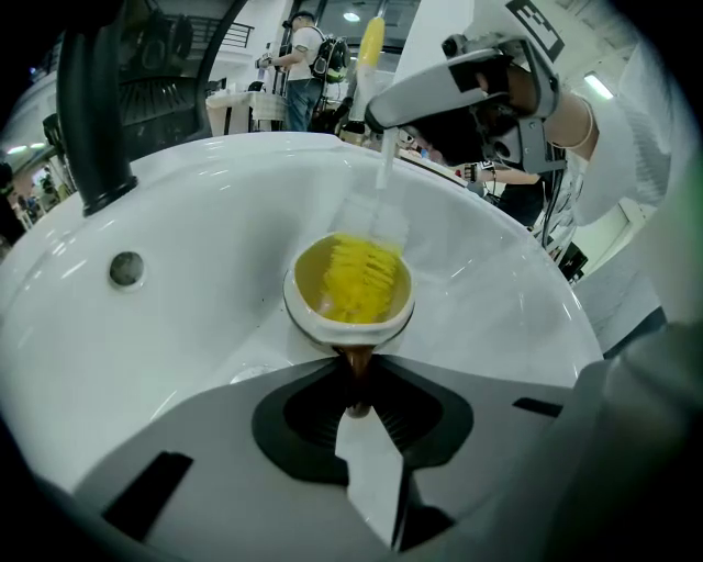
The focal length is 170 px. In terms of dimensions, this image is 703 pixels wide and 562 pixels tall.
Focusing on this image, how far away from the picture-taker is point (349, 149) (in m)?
0.211

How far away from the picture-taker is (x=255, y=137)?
0.473ft

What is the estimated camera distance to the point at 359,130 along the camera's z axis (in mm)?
2262

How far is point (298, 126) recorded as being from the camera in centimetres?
120.9

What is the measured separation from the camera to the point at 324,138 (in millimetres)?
220
